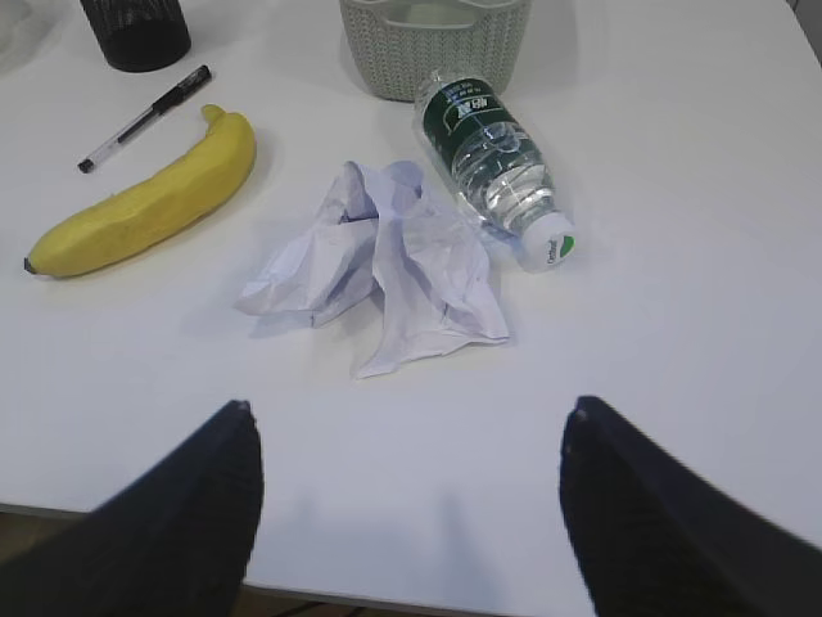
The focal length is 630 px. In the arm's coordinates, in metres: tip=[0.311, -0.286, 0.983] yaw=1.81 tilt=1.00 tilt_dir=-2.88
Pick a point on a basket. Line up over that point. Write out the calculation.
Basket: at (401, 39)
Where the gripper would land: (416, 583)
Error right in the image: about -0.003 m
Error up in the image: about 0.368 m
Image right, in the arm's axes = (cos(yaw), sin(yaw)) = (cos(1.81), sin(1.81)) = (-0.237, 0.972)
Image up, in the arm's axes = (-sin(yaw), cos(yaw)) = (-0.972, -0.237)
Move = error right * image right + error up * image up = -0.003 * (-0.237, 0.972) + 0.368 * (-0.972, -0.237) = (-0.357, -0.090) m
New position = tip + move = (0.311, -0.286) + (-0.357, -0.090) = (-0.046, -0.376) m
Length of the move = sqrt((-0.357)^2 + (-0.090)^2) = 0.368 m
Lined up before moving (within 0.02 m)? 0.368 >= 0.02, so no
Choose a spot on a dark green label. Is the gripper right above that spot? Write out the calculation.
Dark green label: at (466, 106)
Where the gripper would land: (416, 583)
Error right in the image: about 0.042 m
Error up in the image: about 0.296 m
Image right, in the arm's axes = (cos(yaw), sin(yaw)) = (cos(1.81), sin(1.81)) = (-0.237, 0.972)
Image up, in the arm's axes = (-sin(yaw), cos(yaw)) = (-0.972, -0.237)
Move = error right * image right + error up * image up = 0.042 * (-0.237, 0.972) + 0.296 * (-0.972, -0.237) = (-0.298, -0.029) m
New position = tip + move = (0.311, -0.286) + (-0.298, -0.029) = (0.013, -0.315) m
Length of the move = sqrt((-0.298)^2 + (-0.029)^2) = 0.299 m
Lined up (within 0.02 m)? 0.299 >= 0.02, so no
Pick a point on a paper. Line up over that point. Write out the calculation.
Paper: at (383, 234)
Where the gripper would land: (416, 583)
Error right in the image: about -0.014 m
Error up in the image: about 0.173 m
Image right, in the arm's axes = (cos(yaw), sin(yaw)) = (cos(1.81), sin(1.81)) = (-0.237, 0.972)
Image up, in the arm's axes = (-sin(yaw), cos(yaw)) = (-0.972, -0.237)
Move = error right * image right + error up * image up = -0.014 * (-0.237, 0.972) + 0.173 * (-0.972, -0.237) = (-0.165, -0.055) m
New position = tip + move = (0.311, -0.286) + (-0.165, -0.055) = (0.146, -0.341) m
Length of the move = sqrt((-0.165)^2 + (-0.055)^2) = 0.174 m
Lined up before moving (within 0.02 m)? 0.174 >= 0.02, so no
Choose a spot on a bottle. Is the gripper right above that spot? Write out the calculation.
Bottle: at (495, 163)
Where the gripper would land: (416, 583)
Error right in the image: about 0.058 m
Error up in the image: about 0.246 m
Image right, in the arm's axes = (cos(yaw), sin(yaw)) = (cos(1.81), sin(1.81)) = (-0.237, 0.972)
Image up, in the arm's axes = (-sin(yaw), cos(yaw)) = (-0.972, -0.237)
Move = error right * image right + error up * image up = 0.058 * (-0.237, 0.972) + 0.246 * (-0.972, -0.237) = (-0.253, -0.002) m
New position = tip + move = (0.311, -0.286) + (-0.253, -0.002) = (0.058, -0.288) m
Length of the move = sqrt((-0.253)^2 + (-0.002)^2) = 0.253 m
Lined up (within 0.02 m)? 0.253 >= 0.02, so no
